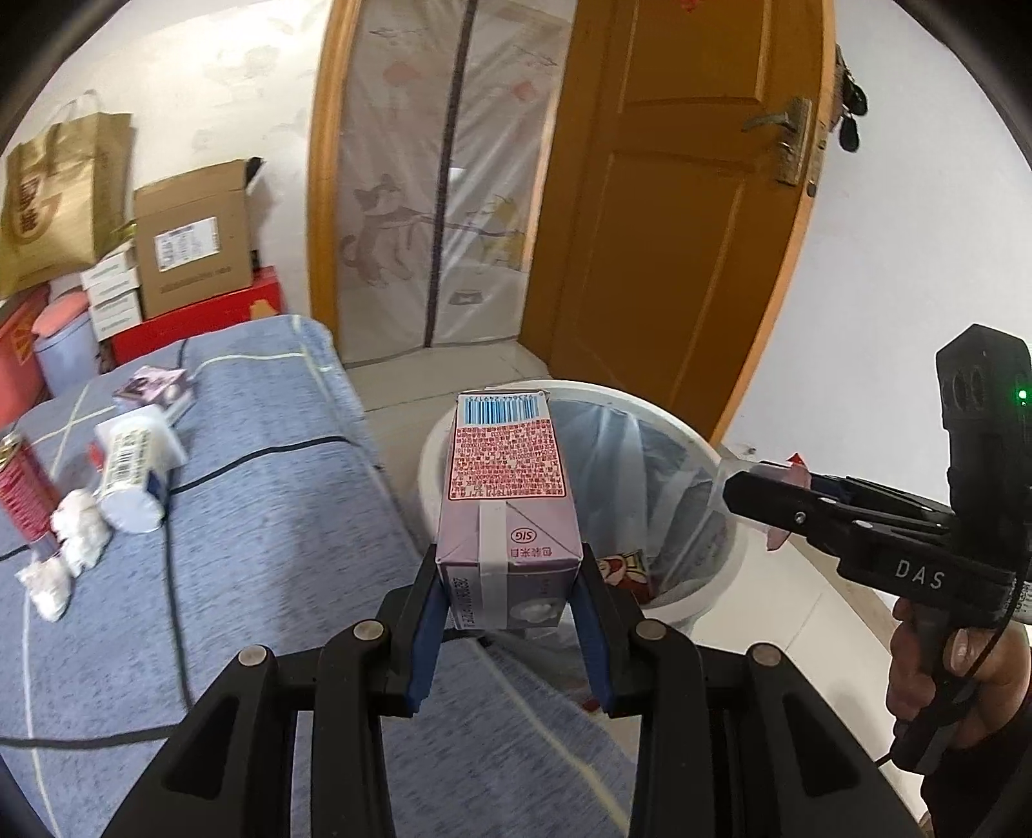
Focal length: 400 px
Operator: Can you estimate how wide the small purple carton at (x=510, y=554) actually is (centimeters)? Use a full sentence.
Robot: The estimated width of the small purple carton at (x=510, y=554) is 3.6 centimeters.
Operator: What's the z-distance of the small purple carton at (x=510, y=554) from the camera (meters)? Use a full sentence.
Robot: The small purple carton at (x=510, y=554) sits 0.095 meters from the camera.
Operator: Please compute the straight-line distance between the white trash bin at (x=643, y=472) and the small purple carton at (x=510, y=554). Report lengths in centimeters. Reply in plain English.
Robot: Straight-line distance, the white trash bin at (x=643, y=472) to the small purple carton at (x=510, y=554): 29.5 centimeters.
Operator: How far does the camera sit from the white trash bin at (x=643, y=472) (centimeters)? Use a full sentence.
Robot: The camera sees the white trash bin at (x=643, y=472) at a depth of 36.2 centimeters.
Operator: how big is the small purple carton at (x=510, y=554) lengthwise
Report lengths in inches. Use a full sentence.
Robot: In real life, the small purple carton at (x=510, y=554) is about 3.1 inches long.
